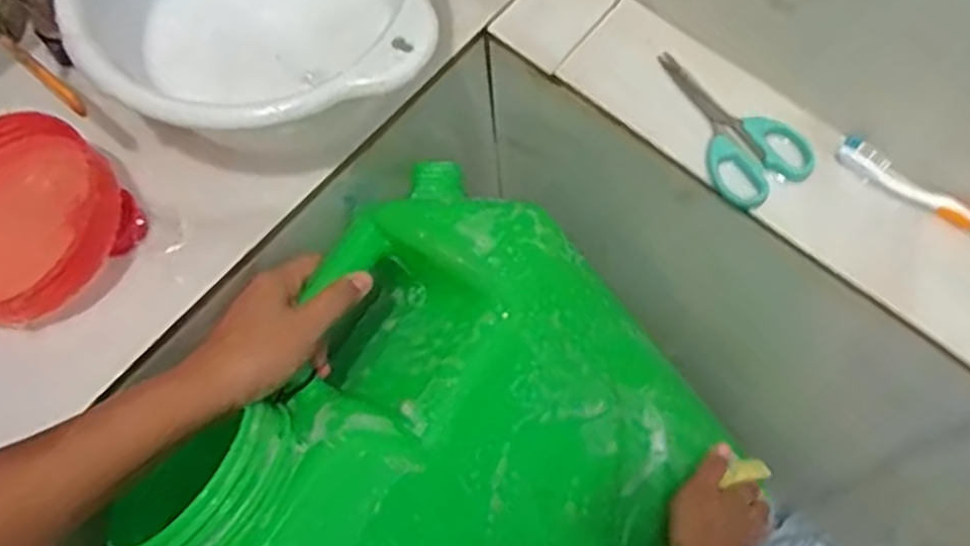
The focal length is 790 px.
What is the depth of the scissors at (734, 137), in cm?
50.9
